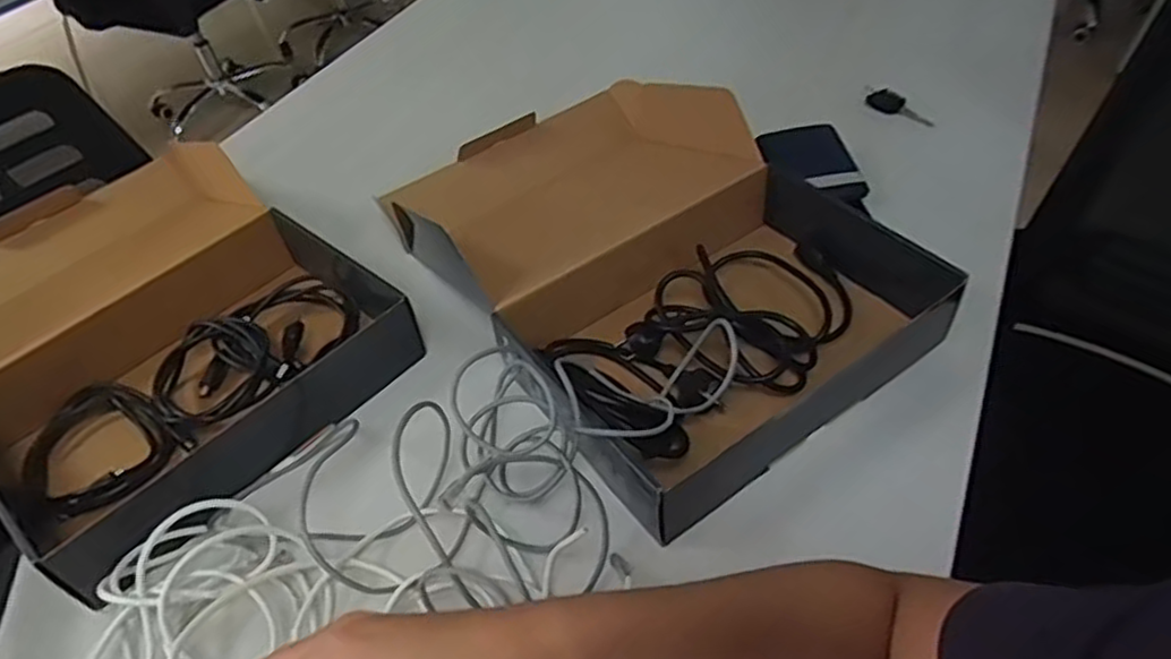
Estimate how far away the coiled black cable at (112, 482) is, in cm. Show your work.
Opposite edges: (153, 398), (47, 505)
True size ≈ 13.5 cm
Apparent size = √((153 - 47)² + (505 - 398)²) = 151 px
Focal length ≈ 760 px
Depth = focal length × true size / apparent size = 760 × 13.5 / 151 = 67.9 cm
